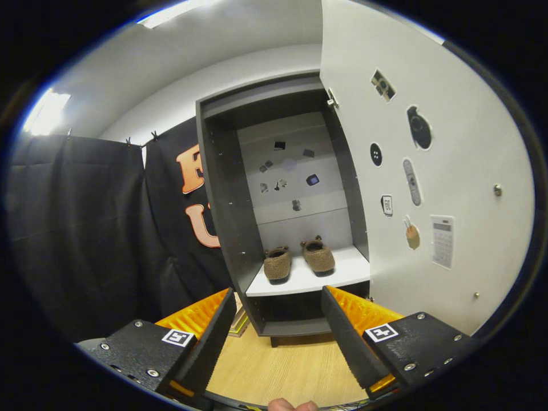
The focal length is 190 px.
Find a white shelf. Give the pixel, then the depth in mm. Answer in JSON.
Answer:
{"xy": [343, 277], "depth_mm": 428}

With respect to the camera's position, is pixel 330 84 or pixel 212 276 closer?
pixel 330 84

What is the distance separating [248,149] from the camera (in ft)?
2.283

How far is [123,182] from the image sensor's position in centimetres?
95.1

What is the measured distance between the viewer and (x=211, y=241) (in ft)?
3.198

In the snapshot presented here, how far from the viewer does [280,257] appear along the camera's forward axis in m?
0.478

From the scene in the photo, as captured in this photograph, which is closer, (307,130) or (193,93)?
(307,130)

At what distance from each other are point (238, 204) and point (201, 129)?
278 mm

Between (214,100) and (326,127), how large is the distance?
419mm

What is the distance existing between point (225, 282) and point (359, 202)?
0.866 metres

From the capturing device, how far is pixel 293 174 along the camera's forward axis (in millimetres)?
675

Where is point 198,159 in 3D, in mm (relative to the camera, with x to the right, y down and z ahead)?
(-451, -319, 1026)

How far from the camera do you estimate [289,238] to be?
2.246ft

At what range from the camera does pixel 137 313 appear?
72.1cm

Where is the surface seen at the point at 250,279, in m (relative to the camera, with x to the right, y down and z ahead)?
(-0.066, 0.243, 0.492)

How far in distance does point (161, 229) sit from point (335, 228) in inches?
41.43

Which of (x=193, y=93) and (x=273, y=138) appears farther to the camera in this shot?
(x=193, y=93)

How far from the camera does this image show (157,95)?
1.236 m
